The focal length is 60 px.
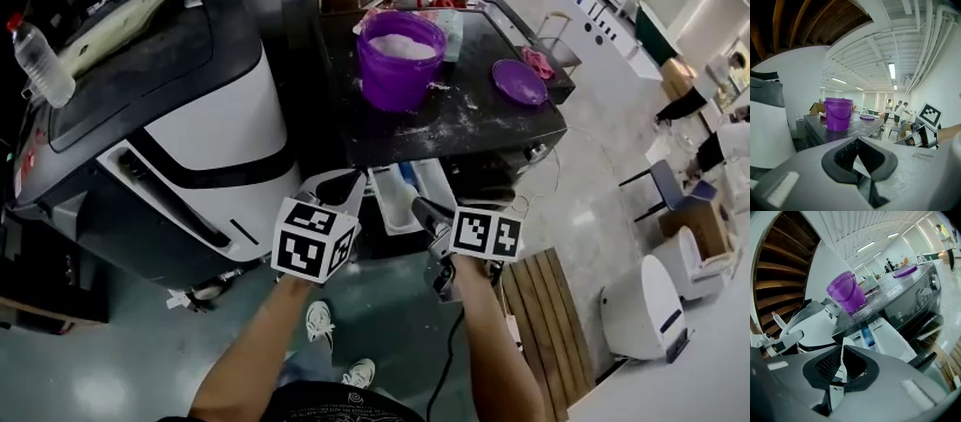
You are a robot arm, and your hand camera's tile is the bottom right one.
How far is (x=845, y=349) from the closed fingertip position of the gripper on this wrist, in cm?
2.1

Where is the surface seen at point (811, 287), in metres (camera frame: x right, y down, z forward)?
(-1.063, -0.731, 1.219)

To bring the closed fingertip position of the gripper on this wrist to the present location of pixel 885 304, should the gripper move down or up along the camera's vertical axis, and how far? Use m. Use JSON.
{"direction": "up", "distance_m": 0.082}

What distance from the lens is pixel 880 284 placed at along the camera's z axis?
378 mm

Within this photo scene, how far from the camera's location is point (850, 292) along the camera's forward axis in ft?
0.85

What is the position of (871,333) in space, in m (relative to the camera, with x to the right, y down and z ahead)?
(0.052, 0.054, 0.195)

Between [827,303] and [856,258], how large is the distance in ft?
13.14

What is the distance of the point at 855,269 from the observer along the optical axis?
4.06m

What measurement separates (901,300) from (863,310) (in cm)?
12.3

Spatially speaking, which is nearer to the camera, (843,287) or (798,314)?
(843,287)

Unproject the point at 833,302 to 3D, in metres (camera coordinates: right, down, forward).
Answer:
(-0.450, -0.279, 1.215)

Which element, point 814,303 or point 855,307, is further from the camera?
point 814,303

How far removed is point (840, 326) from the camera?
237mm

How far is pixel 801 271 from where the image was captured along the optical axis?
86.5cm

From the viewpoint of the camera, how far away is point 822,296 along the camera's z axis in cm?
138.1

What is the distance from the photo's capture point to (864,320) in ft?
0.60

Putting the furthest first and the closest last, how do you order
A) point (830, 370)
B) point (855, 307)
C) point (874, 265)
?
1. point (874, 265)
2. point (855, 307)
3. point (830, 370)

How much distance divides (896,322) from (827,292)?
1548mm

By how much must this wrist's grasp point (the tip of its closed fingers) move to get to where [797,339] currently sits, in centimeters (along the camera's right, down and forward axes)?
(-10.9, 0.7, 0.0)

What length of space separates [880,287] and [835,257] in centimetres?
156.2

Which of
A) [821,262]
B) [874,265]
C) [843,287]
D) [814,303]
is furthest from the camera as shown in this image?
[874,265]

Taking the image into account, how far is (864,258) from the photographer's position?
11.200 feet

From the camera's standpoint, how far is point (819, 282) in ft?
4.00

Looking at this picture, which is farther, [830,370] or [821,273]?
[821,273]

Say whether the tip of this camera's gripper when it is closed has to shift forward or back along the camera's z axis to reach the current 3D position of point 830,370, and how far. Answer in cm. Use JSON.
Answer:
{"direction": "back", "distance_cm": 4.1}

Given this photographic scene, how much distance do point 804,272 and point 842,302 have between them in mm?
1632

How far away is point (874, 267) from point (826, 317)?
5.68 meters
